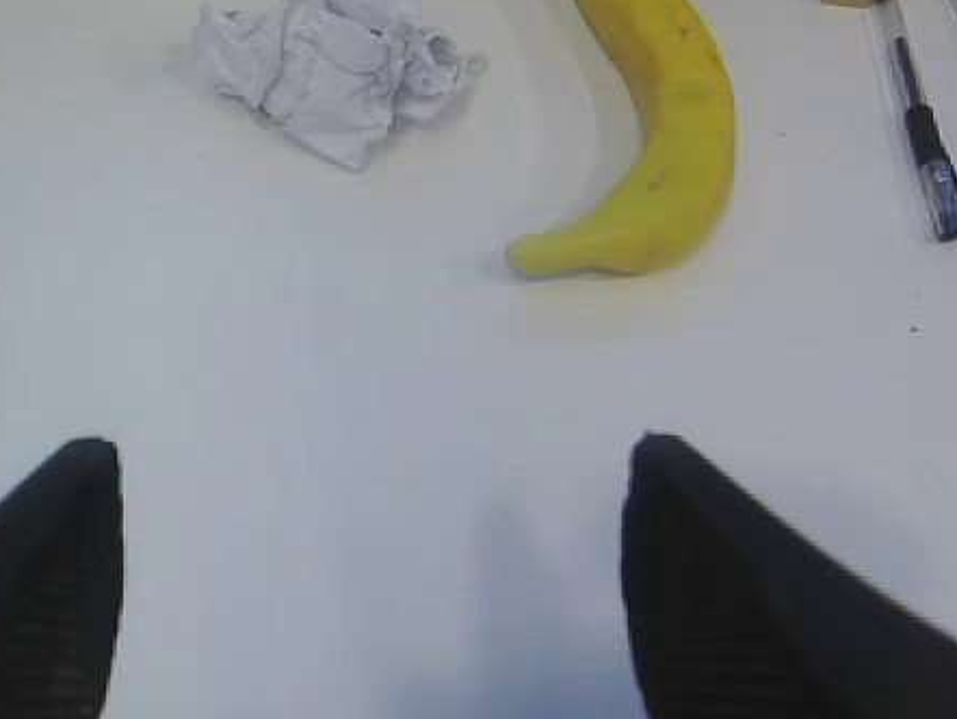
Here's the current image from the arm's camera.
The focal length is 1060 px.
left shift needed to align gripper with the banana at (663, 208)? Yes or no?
No.
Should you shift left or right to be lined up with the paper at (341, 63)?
Left.
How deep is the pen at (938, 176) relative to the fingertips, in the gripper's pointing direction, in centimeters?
31.4 centimeters.
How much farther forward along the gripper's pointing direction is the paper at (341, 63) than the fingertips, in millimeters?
324 millimeters.
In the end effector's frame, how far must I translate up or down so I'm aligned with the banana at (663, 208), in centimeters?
Down 5.8 centimeters.
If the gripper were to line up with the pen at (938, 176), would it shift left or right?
Right.
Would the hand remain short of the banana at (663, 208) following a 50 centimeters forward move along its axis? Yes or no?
No.
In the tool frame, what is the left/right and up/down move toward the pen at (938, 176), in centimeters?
Right 23.2 centimeters / down 6.2 centimeters.
